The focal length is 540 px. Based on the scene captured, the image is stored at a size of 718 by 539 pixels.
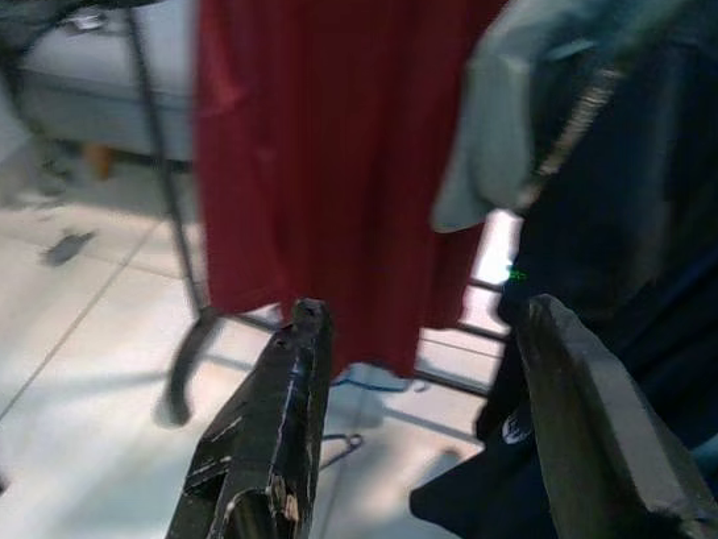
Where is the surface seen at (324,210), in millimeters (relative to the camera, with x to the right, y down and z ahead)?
(-31, -54, 488)

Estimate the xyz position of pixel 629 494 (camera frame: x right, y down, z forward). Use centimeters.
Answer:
(3.1, 2.6, 6.2)

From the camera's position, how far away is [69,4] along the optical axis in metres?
0.978

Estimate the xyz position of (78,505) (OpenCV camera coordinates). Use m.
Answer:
(-0.407, 0.342, 0.783)

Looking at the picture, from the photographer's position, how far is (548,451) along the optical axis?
0.087 meters

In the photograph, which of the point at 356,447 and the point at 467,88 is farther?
the point at 356,447

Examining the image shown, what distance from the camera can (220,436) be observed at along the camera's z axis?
0.236ft

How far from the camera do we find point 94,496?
79.5cm

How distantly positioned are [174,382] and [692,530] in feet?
2.857

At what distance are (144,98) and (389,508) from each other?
65.8 centimetres

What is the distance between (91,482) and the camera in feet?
2.645

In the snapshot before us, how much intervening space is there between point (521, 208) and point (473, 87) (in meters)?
0.093

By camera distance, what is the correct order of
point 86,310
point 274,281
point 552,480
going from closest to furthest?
point 552,480, point 274,281, point 86,310

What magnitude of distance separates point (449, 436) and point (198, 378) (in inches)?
17.34

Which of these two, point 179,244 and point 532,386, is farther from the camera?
point 179,244

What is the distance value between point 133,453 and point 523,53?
31.62 inches

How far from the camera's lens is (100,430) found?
86.3cm

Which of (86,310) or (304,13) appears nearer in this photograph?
(304,13)

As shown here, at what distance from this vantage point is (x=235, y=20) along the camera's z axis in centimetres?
36.5

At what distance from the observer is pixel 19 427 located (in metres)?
0.859

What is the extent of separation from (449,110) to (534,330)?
338 mm

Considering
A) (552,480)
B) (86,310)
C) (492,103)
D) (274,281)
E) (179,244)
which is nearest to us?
(552,480)

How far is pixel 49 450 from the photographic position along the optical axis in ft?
2.749
